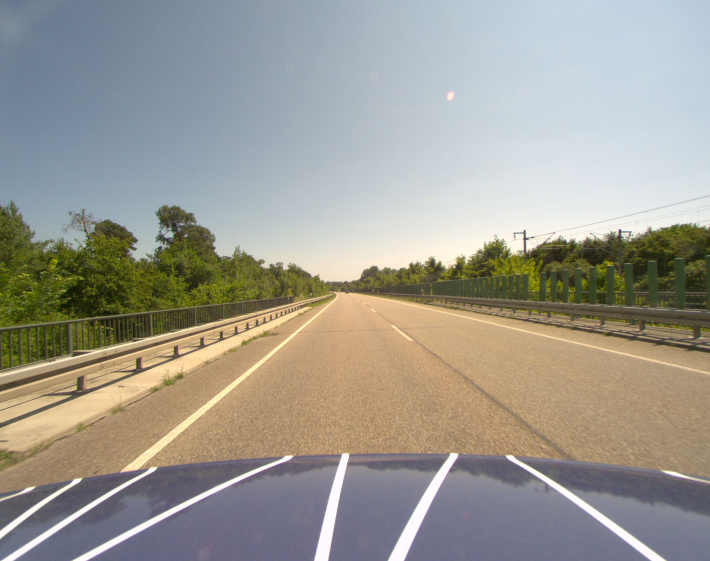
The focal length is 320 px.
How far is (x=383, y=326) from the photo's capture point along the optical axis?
13.5 m

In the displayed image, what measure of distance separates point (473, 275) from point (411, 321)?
78.7 ft

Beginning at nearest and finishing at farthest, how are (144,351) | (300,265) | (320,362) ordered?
(144,351) → (320,362) → (300,265)

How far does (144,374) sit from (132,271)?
2671 cm

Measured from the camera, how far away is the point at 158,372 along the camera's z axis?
6.39 m

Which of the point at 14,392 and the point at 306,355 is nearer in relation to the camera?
the point at 14,392

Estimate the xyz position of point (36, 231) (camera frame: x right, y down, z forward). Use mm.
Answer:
(-34186, -5210, 33592)

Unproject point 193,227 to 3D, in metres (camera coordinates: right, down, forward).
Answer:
(-25.69, -8.35, 50.57)

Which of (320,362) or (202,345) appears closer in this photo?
(320,362)

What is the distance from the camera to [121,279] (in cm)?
2821

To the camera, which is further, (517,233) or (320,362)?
(517,233)

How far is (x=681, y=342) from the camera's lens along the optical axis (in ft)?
24.9

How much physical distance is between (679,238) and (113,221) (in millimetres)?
101133

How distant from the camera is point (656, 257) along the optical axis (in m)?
48.8

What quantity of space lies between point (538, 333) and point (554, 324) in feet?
6.48

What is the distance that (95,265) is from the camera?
84.7ft

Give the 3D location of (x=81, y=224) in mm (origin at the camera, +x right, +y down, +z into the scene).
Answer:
(-45431, -9133, 52185)

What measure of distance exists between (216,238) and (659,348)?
56.5 metres

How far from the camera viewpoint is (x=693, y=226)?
55840 millimetres

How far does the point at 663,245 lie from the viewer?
4753 cm

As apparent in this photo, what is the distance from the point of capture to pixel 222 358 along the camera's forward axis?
7.83 m

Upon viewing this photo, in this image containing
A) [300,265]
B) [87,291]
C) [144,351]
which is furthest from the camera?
[300,265]

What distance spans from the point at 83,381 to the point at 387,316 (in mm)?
15005
